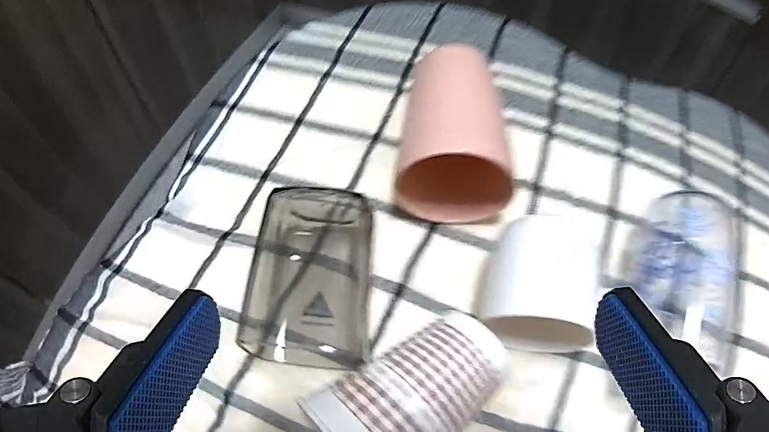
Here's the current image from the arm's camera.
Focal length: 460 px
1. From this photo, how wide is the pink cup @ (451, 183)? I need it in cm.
6.0 cm.
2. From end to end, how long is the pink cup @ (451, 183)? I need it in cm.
11.9 cm.
